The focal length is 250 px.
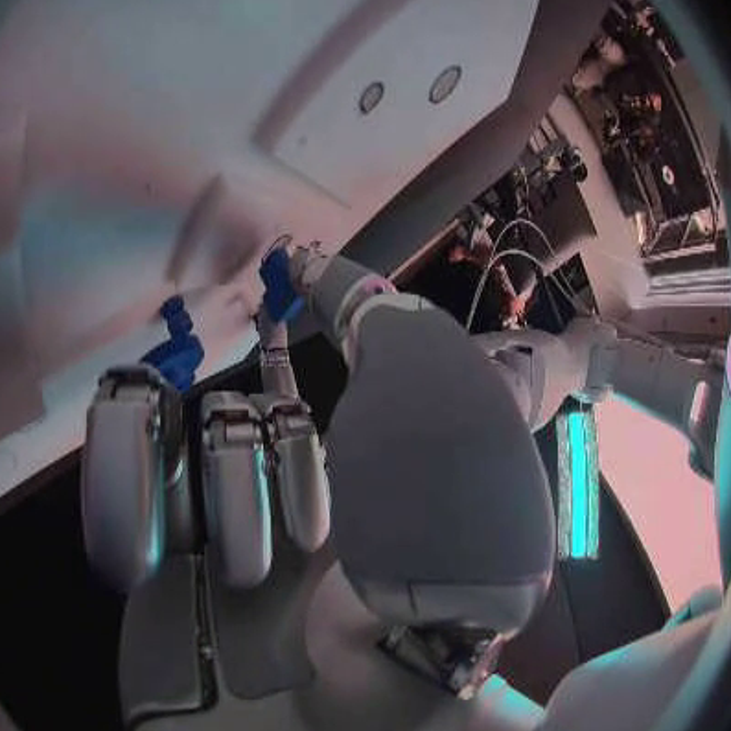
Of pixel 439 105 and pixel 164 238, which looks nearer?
pixel 164 238

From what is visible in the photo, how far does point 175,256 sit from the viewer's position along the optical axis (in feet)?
0.28

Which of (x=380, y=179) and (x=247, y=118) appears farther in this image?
(x=380, y=179)

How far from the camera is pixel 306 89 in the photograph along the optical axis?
0.207ft

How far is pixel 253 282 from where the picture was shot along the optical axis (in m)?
0.16

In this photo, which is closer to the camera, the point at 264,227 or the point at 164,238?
the point at 164,238

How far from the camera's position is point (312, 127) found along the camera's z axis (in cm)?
7.7

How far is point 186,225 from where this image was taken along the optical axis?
0.08 meters

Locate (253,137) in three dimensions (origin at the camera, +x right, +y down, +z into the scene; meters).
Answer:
(-0.038, -0.066, 0.068)

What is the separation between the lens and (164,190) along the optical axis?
0.06m

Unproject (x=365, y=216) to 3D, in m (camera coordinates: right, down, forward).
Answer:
(0.002, -0.101, 0.197)

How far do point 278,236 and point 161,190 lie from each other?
75 mm

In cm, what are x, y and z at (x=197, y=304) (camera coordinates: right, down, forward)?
(-10.2, -3.1, 12.8)

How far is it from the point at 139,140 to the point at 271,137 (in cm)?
4.6

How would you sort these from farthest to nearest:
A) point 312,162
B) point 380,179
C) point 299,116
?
point 380,179 → point 312,162 → point 299,116

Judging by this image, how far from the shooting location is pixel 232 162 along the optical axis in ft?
0.23

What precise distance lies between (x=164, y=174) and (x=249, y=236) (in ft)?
0.18

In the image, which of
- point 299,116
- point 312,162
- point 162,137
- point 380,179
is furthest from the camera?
point 380,179

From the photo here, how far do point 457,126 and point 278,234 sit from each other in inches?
5.76

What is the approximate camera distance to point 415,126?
4.63 inches

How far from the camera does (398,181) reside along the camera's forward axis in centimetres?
17.8

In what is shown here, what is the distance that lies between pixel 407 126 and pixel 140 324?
17.0 centimetres
